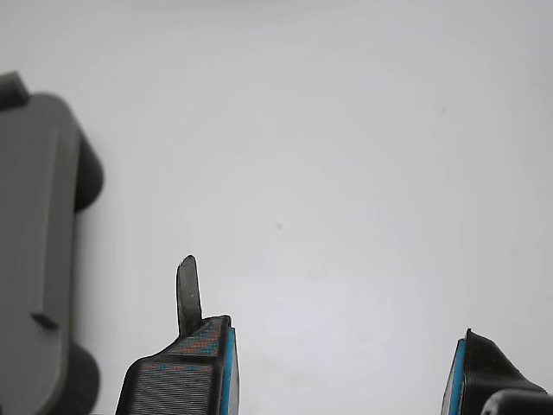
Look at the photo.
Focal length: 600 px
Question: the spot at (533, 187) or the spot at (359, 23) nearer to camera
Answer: The spot at (533, 187), I think.

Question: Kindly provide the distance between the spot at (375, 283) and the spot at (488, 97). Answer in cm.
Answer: Straight line: 14.0 cm.

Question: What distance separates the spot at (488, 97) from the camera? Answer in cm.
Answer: Estimated at 33.8 cm.

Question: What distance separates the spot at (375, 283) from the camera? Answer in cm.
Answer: Somewhere near 29.2 cm.

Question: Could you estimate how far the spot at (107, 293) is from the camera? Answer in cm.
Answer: About 29.6 cm from the camera.

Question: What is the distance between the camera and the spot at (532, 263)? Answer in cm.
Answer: 29.1 cm or so.

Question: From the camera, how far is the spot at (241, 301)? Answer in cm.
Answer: Around 29.2 cm.

